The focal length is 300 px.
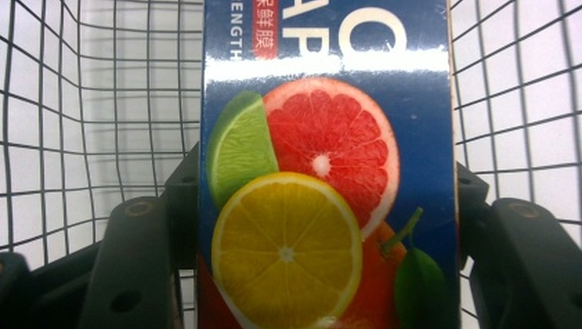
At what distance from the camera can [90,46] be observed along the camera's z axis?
0.125 metres

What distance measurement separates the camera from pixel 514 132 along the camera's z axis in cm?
14.7

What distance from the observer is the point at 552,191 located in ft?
0.482

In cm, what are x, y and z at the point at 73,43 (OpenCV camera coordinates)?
(-9.1, -5.1, 12.5)

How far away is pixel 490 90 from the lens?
0.146 meters

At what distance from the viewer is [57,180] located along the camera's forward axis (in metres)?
0.121

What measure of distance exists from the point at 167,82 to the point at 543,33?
0.187 metres

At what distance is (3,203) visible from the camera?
4.65 inches

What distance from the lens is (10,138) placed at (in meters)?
0.120

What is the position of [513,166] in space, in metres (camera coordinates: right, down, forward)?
(0.109, 0.001, 0.145)

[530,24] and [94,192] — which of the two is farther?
[530,24]

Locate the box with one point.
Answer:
(324, 206)

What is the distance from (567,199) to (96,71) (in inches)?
8.96

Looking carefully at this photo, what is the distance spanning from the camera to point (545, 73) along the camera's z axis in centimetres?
15.1

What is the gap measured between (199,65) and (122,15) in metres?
0.039

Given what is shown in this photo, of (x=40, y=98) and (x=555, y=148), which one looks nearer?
(x=40, y=98)

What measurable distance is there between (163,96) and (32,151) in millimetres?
56
